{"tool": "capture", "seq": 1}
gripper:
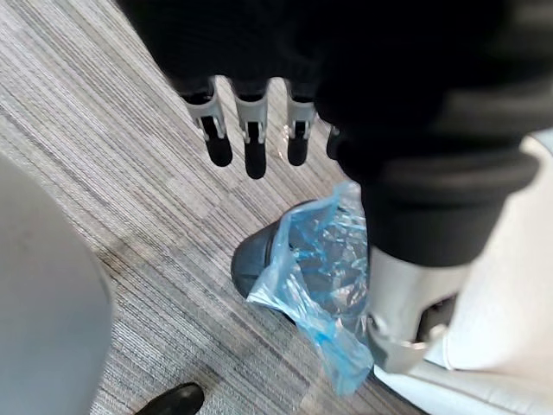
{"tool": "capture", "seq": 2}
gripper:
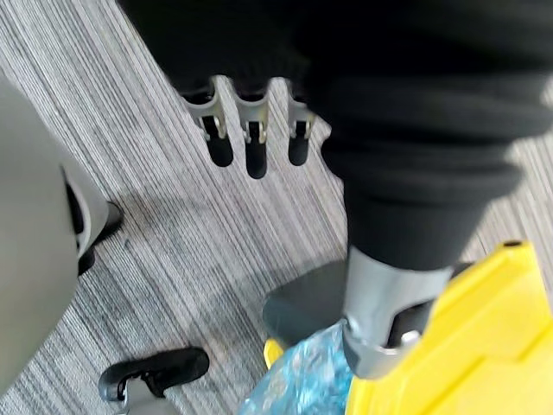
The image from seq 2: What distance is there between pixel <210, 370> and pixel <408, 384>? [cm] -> They're about 45.2 cm apart.
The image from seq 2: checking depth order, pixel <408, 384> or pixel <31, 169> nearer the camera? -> Pixel <31, 169>.
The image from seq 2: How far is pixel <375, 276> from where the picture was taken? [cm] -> The camera is 6.7 cm from pixel <375, 276>.
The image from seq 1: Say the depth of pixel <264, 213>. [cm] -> Roughly 65.1 cm from the viewpoint.
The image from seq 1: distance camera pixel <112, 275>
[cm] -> Estimated at 47.9 cm.
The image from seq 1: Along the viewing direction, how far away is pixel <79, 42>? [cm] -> Estimated at 53.2 cm.
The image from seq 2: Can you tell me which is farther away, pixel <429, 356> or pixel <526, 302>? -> Pixel <526, 302> is deeper.
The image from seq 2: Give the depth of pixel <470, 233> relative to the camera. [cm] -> It's roughly 6.0 cm from the lens.
